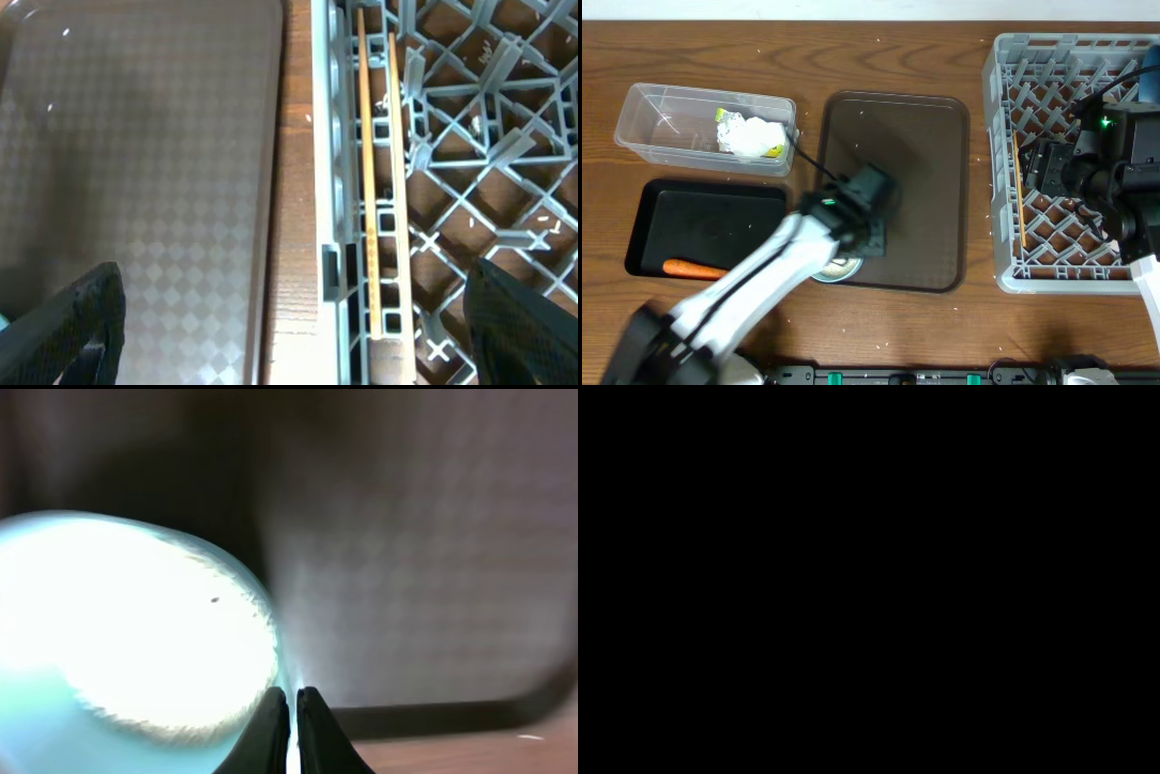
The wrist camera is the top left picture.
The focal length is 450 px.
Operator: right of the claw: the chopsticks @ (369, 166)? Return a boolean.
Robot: true
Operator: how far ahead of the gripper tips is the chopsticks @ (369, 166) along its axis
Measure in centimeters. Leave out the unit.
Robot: 21.1
